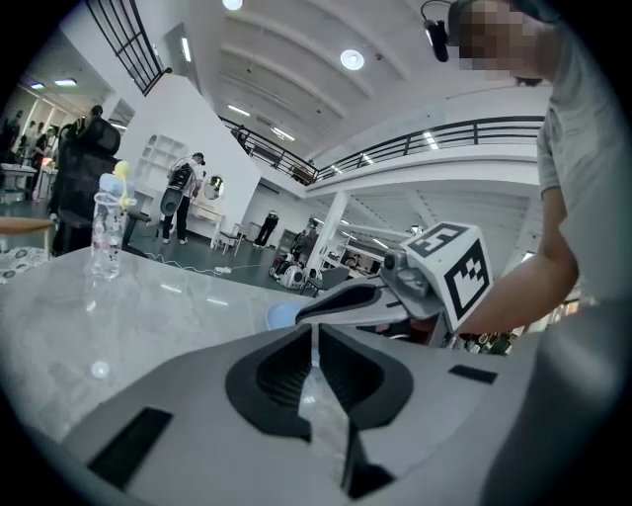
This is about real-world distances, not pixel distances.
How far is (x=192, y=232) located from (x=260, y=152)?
3.629 meters

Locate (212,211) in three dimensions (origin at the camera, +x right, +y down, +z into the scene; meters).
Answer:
(-2.228, -0.865, 2.852)

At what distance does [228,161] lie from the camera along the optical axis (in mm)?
2909

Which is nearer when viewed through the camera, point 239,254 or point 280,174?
point 239,254

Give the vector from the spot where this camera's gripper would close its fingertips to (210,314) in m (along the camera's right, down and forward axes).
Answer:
(-0.246, 0.094, 0.177)

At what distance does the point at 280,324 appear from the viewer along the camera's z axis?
359 mm

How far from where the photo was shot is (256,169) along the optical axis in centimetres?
328.5

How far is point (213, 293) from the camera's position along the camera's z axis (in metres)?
0.369

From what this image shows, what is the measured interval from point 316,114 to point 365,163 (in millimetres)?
3906

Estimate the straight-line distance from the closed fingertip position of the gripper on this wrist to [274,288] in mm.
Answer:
2534

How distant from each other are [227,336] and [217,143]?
4137mm

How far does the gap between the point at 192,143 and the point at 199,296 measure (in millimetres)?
4078

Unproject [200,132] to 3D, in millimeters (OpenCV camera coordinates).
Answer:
(-2587, -2714, 2353)

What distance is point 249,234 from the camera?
17.845ft

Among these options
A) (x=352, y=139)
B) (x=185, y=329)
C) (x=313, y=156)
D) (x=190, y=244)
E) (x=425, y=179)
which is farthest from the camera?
(x=313, y=156)

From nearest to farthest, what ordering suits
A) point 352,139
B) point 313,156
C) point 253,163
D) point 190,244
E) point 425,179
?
1. point 425,179
2. point 190,244
3. point 253,163
4. point 352,139
5. point 313,156

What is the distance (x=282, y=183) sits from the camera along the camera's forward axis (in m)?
4.848

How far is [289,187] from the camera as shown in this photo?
16.403ft

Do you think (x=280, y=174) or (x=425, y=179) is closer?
(x=425, y=179)

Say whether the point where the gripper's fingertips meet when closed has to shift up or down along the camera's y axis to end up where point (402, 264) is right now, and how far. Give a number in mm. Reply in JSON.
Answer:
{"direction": "up", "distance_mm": 39}

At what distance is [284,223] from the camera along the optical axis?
19.219 feet

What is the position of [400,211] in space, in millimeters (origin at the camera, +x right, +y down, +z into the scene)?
(2257, -1025, 3495)

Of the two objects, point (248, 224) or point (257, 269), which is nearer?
point (257, 269)

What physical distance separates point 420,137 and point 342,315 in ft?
11.638

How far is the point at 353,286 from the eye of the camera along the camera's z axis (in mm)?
177

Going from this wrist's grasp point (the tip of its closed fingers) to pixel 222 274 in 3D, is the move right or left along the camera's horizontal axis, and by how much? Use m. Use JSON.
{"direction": "left", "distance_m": 1.397}

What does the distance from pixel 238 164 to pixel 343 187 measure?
2.583m
